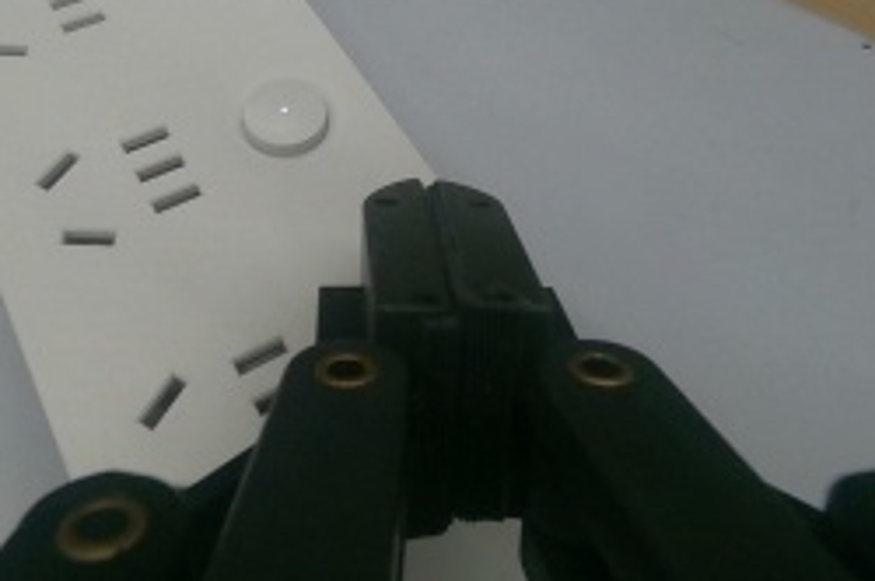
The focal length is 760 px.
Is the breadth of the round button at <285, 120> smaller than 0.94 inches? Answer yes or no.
yes
